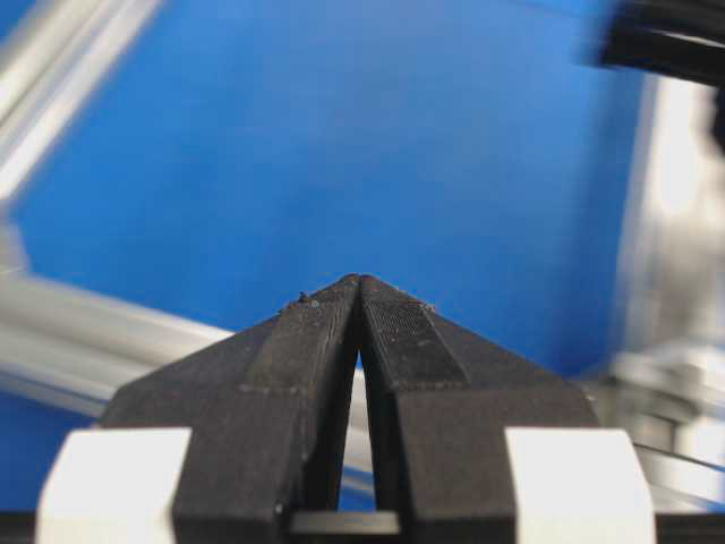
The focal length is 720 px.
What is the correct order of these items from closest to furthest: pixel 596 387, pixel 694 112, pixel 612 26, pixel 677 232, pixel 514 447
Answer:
pixel 514 447 < pixel 612 26 < pixel 596 387 < pixel 677 232 < pixel 694 112

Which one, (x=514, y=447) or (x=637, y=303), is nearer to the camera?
(x=514, y=447)

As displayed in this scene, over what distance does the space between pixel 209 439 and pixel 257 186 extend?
0.23 meters

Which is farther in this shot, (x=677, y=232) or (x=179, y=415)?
(x=677, y=232)

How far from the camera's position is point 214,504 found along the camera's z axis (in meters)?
0.06

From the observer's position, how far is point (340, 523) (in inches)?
2.73

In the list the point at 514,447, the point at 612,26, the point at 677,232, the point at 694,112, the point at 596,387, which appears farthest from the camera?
the point at 694,112

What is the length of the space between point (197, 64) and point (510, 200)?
155 mm

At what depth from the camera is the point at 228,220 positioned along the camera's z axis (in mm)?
283

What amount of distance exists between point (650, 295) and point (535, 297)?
0.04 meters

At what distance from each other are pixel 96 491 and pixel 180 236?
22.2cm

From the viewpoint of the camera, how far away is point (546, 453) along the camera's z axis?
0.217ft

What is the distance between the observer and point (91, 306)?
240 millimetres

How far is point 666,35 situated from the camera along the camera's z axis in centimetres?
19.2

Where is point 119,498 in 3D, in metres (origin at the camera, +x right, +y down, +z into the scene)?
(-0.020, 0.020, 0.061)

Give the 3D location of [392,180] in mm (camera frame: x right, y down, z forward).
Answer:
(18, -36, 299)

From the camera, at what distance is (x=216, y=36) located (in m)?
0.34

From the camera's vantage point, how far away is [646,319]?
0.24 meters

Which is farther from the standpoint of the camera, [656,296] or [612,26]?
[656,296]

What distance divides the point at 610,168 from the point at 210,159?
169mm

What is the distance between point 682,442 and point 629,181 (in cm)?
12.7

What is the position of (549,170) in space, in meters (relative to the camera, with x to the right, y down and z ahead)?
(0.085, -0.041, 0.305)

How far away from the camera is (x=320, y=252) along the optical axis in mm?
278
